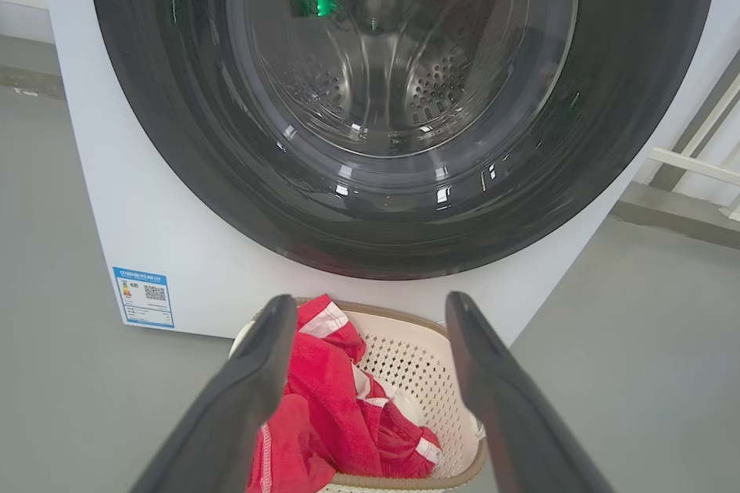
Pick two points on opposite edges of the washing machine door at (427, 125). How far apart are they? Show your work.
Actual span: about 48.4 cm
Edges: (141, 125), (657, 125)
Apparent span = 657 - 141 = 516 px
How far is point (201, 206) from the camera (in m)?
0.44
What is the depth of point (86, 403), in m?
0.49
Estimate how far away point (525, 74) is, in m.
0.36
